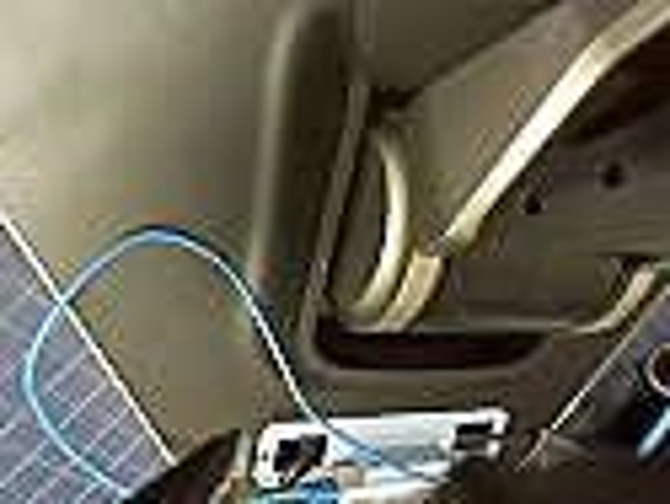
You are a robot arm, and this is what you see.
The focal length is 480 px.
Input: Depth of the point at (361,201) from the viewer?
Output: Looks like 26.1cm.
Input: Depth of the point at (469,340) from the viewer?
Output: Looks like 38.9cm.
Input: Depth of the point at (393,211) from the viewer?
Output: Looks like 23.6cm.
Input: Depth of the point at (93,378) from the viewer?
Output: Looks like 64.4cm.
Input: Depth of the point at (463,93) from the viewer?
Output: Looks like 21.2cm.
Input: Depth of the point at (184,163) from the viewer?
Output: Looks like 26.5cm.
